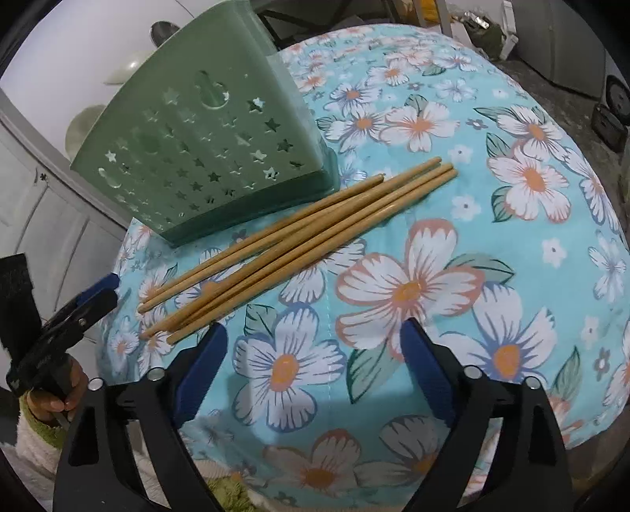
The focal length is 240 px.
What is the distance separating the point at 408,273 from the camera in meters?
0.114

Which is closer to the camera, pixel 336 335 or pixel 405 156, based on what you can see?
pixel 336 335

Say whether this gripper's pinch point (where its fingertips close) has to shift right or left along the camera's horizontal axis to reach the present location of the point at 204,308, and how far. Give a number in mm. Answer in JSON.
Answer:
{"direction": "left", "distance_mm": 76}

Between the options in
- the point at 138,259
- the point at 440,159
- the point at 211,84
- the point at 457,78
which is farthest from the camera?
the point at 138,259

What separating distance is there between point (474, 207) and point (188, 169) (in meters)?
0.181

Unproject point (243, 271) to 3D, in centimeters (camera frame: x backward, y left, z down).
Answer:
(-15.0, 4.4, 0.7)

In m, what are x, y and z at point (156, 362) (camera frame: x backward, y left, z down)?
(-0.156, 0.128, 0.084)

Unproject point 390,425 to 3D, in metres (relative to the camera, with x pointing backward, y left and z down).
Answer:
(-0.087, -0.036, 0.075)

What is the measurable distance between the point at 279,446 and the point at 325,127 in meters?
0.244

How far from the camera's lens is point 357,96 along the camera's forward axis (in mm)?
204

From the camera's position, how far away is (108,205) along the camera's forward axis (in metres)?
1.079

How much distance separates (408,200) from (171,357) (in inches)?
7.70

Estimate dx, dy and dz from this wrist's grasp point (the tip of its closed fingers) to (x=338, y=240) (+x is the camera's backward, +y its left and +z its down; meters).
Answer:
(-0.006, -0.014, -0.048)

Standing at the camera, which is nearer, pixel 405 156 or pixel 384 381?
pixel 384 381

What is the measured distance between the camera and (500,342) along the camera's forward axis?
8.1 cm

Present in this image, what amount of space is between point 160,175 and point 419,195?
174 millimetres

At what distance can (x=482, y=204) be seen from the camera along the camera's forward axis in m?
0.110

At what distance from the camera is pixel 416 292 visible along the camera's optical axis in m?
0.108

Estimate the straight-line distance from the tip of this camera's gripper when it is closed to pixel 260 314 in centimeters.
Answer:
3.3

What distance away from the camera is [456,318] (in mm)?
94

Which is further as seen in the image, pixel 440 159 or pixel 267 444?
pixel 440 159

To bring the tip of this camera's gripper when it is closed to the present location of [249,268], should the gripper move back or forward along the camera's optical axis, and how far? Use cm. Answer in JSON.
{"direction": "forward", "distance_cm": 2.0}

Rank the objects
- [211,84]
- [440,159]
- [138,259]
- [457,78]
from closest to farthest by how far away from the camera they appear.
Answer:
[211,84] < [440,159] < [457,78] < [138,259]

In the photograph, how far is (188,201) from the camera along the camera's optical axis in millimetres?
169

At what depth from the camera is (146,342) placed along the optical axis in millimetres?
172

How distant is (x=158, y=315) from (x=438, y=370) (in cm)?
20.9

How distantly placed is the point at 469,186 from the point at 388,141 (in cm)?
7.2
